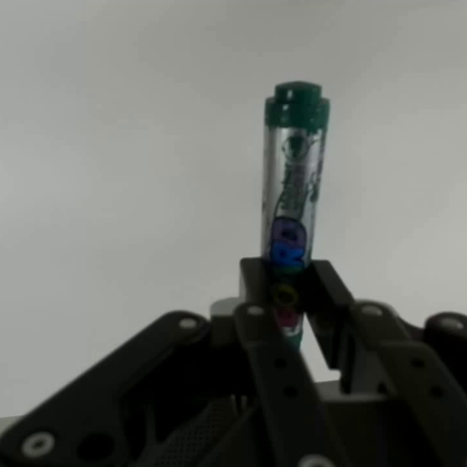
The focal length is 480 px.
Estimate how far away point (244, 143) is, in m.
0.313
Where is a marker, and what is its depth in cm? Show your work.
Position in the image: (296, 176)
Edge pixels: (262, 211), (315, 215)
Size in the image = √((315 − 262)² + (215 − 211)²) = 53 px
Actual size ≈ 1.7 cm
Distance = focal length × actual size ÷ size in the image = 480 × 1.7 ÷ 53 = 15.4 cm
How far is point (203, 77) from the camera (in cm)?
28.6
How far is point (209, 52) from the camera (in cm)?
27.6
